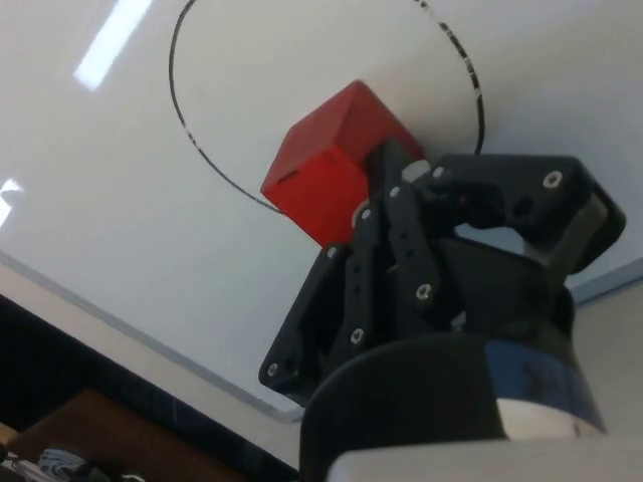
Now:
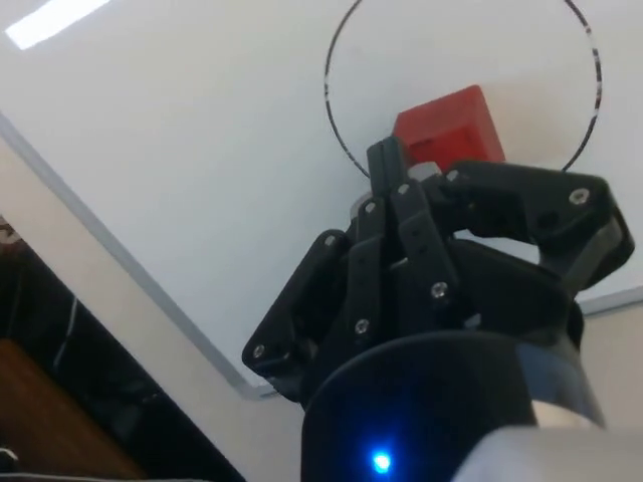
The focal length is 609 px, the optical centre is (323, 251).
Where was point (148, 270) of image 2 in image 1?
[139, 330]
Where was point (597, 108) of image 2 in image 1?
[477, 87]
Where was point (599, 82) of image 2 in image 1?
[465, 58]
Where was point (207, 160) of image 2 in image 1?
[129, 227]
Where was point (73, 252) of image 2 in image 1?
[78, 323]
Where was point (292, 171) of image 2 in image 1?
[207, 220]
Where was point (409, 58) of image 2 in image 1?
[252, 87]
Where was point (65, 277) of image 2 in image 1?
[85, 344]
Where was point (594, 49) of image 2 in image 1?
[441, 23]
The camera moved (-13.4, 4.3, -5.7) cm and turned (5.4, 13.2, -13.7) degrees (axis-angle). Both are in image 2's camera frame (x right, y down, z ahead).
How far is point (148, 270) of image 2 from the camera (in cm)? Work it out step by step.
Same point in image 1: (139, 330)
Lens distortion: small
Without the rotation = (139, 330) rotated by (-5.4, -13.2, 13.7) degrees = (-55, 331)
Parallax in x = -55 - 148 = -203 px
Pixels from centre = -55 - 323 = -378 px
Depth = (focal length * move right - pixels from centre * move ahead) / parallax = (609 * (-13.4) - (-378) * (-5.7)) / (-203) = (-8160.6 - 2154.6) / (-203) = -10315.2 / (-203) = 50.8 cm
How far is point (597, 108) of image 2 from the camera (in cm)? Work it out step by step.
Same point in image 1: (477, 87)
Lens distortion: small
Without the rotation = (477, 87) rotated by (-5.4, -13.2, 13.7) degrees = (359, 174)
Parallax in x = 359 - 597 = -238 px
Pixels from centre = 359 - 323 = 36 px
Depth = (focal length * move right - pixels from centre * move ahead) / parallax = (609 * (-13.4) - 36 * (-5.7)) / (-238) = (-8160.6 - (-205.2)) / (-238) = -7955.4 / (-238) = 33.4 cm
